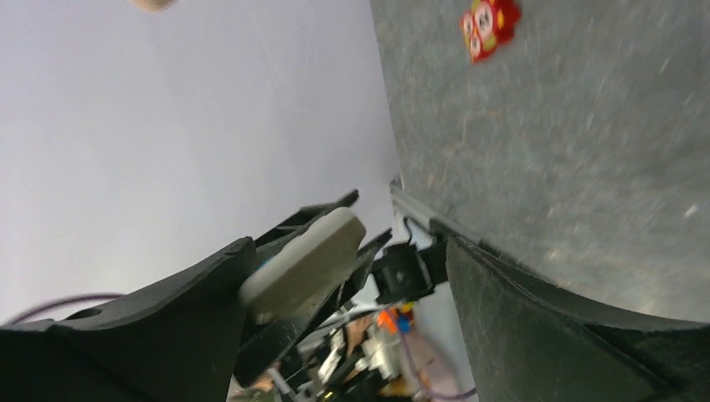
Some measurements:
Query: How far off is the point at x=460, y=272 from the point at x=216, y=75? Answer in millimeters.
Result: 691 mm.
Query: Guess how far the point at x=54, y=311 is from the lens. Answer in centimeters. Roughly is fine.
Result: 73 cm.
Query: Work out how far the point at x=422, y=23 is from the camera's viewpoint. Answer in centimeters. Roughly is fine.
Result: 50 cm.
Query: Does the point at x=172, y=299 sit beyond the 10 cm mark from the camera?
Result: No.
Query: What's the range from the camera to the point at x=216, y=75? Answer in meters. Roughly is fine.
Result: 0.69 m.
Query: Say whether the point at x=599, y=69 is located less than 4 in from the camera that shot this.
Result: No.
